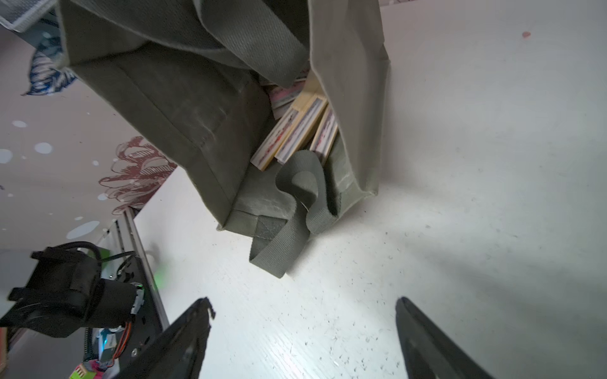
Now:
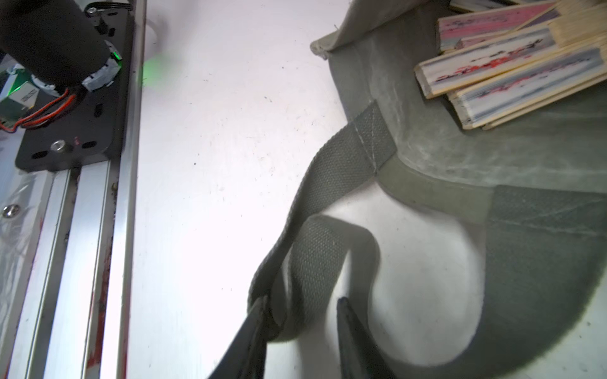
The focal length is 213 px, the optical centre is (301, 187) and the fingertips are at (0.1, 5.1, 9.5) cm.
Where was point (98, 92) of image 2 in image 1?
[140, 311]
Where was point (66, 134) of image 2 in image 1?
[135, 344]
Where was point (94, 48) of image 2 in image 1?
[128, 291]
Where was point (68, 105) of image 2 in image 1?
[130, 329]
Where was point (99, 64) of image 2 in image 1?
[134, 297]
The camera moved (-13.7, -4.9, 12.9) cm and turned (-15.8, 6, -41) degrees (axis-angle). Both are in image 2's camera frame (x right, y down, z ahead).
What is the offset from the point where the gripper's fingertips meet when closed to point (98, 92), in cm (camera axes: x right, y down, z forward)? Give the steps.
Same point in image 1: (140, 311)
Lens distortion: small, but non-square pixels can throw off triangulation
Depth by eye ≈ 19.6 cm
Right of the camera ≈ -18.7 cm
Down from the camera ≈ -8.2 cm
From the fingertips = (right, down, depth) - fingertips = (-18.7, -8.2, 19.6) - (0.1, 5.1, 9.5) = (-18.8, -13.3, 10.1) cm
Is that point where the fingertips would close? no
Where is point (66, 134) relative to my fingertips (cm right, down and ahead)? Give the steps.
Same point in image 1: (135, 344)
Lens distortion: small
With the camera's turn undone = (135, 344) rotated by (15.8, -6, 41) degrees = (65, 133)
Shift in x = 65 - 66 = -1 px, too small to triangulate
Depth by eye ≈ 17.5 cm
Right of the camera ≈ -19.3 cm
Down from the camera ≈ -4.1 cm
From the fingertips = (right, down, depth) - fingertips = (-19.3, -4.1, 17.5) - (0.1, 5.1, 9.5) = (-19.4, -9.2, 8.0) cm
Is that point where the fingertips would close? no
